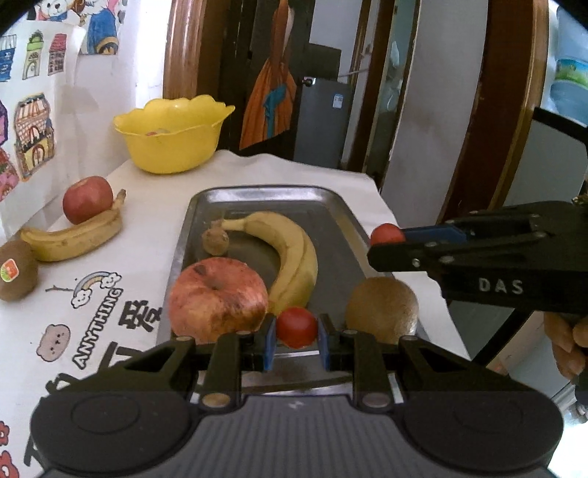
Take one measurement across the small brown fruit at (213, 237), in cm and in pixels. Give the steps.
Real span ≈ 2.7 cm
Endpoints: (201, 238), (228, 237)
Span in pixels = √((228 − 201)² + (238 − 237)²) = 27 px
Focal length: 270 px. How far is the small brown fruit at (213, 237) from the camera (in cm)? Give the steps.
Distance = focal length × real span / span in pixels = 270 × 2.7 / 27 = 27.0 cm
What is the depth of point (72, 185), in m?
0.251
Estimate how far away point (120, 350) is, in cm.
16.2
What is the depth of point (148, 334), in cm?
17.9
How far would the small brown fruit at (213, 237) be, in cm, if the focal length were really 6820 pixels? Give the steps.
Distance = focal length × real span / span in pixels = 6820 × 2.7 / 27 = 682.0 cm
